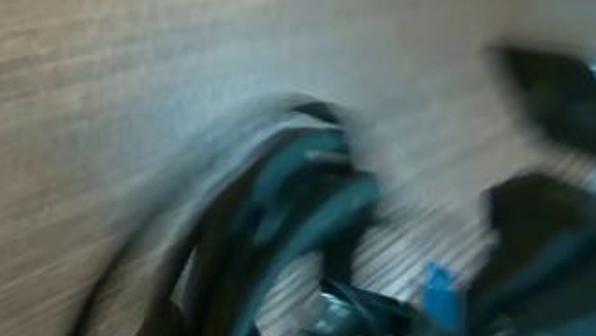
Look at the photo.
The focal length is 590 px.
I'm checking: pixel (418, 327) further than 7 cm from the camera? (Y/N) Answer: Y
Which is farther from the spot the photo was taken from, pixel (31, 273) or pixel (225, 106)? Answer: pixel (225, 106)
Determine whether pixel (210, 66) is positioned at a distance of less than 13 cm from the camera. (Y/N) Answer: N
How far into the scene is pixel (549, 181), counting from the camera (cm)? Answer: 21 cm
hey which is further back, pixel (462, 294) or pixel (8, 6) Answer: pixel (8, 6)
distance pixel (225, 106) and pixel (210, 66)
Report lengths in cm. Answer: 2 cm
